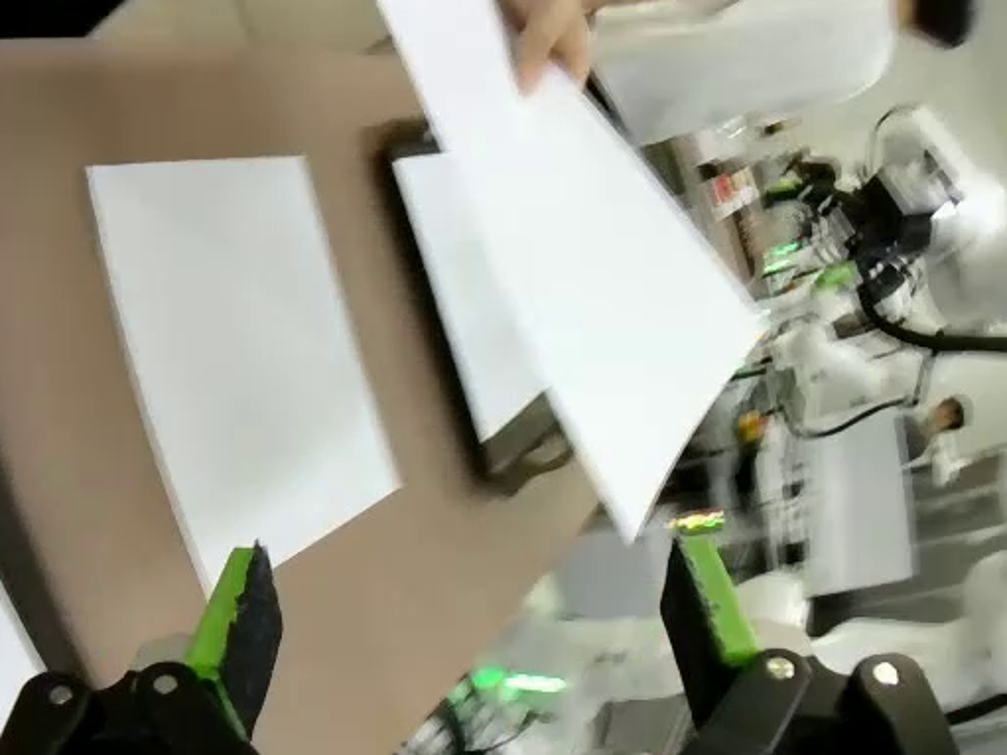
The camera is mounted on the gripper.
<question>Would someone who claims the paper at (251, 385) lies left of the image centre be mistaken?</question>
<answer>no</answer>
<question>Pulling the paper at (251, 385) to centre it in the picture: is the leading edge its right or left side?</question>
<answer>right</answer>
